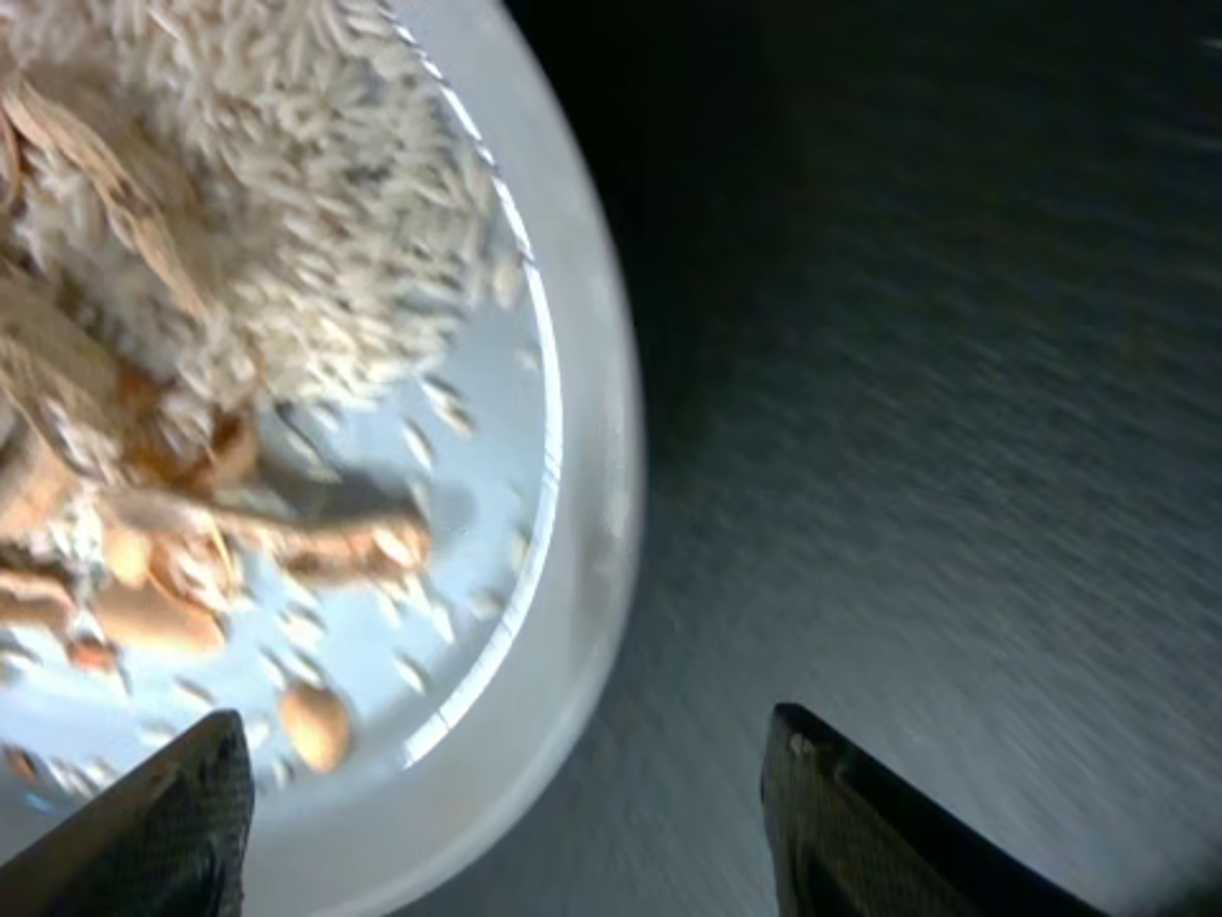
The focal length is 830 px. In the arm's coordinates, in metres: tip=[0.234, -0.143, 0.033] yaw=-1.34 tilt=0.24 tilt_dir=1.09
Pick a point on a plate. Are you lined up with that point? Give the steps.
Plate: at (469, 661)
Going straight down, the gripper lands at: (553, 604)
Offset right in the picture ≈ -0.014 m
Offset up in the picture ≈ -0.012 m
Picture right, in the arm's axes = (cos(yaw), sin(yaw)) = (cos(-1.34), sin(-1.34)) = (0.229, -0.973)
Picture up, in the arm's axes = (-sin(yaw), cos(yaw)) = (0.973, 0.229)
Move = offset right × picture right + offset up × picture up = -0.014 × (0.229, -0.973) + (-0.012) × (0.973, 0.229) = (-0.015, 0.011) m
Target = tip + move = (0.234, -0.143) + (-0.015, 0.011) = (0.219, -0.132) m
Length of the move = √((-0.015)² + 0.011²) = 0.019 m
Lined up (within 0.02 m)? 0.019 < 0.02, so yes
